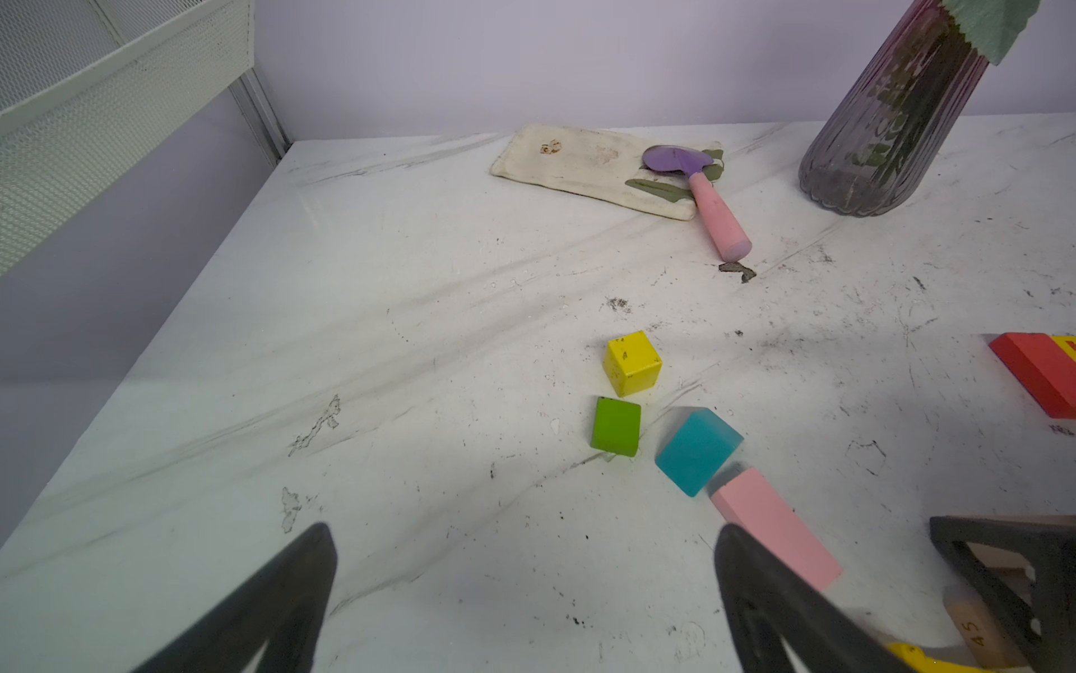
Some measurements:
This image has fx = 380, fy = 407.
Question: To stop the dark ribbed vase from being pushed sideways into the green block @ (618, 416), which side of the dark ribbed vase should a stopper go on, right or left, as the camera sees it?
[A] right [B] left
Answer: [B]

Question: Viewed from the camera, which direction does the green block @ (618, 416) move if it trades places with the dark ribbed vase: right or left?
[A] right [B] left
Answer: [A]

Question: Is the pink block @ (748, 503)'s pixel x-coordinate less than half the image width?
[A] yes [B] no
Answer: [B]

